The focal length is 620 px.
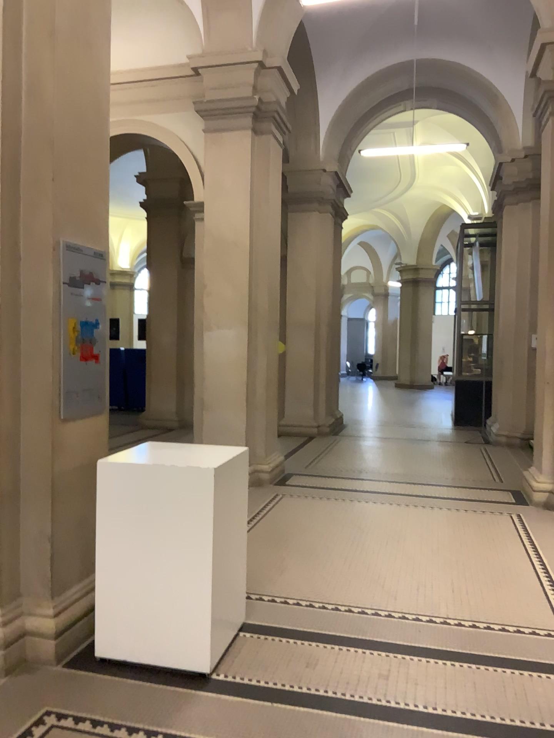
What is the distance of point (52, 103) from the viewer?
3.03m

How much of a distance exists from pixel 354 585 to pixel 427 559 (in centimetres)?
75

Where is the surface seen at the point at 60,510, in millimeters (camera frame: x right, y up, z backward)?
(-1091, -758, -3131)

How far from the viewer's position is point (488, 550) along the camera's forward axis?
4.68 meters

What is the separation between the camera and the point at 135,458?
117 inches

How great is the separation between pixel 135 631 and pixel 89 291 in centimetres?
171

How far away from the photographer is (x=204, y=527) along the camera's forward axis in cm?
286

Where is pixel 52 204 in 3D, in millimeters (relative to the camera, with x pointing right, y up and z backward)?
(-1097, 767, -3027)

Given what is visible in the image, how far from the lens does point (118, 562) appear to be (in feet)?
9.83

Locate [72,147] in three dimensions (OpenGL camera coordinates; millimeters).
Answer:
(-1038, 1091, -3148)

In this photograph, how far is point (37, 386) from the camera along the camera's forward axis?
3082 mm

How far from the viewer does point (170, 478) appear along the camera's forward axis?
2.91 m

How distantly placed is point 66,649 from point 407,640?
1762mm

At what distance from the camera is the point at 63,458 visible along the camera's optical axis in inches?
124

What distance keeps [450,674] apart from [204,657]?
118 cm

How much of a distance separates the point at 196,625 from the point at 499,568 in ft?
8.02

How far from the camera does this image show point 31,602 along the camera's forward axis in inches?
120

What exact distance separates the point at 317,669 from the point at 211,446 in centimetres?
119
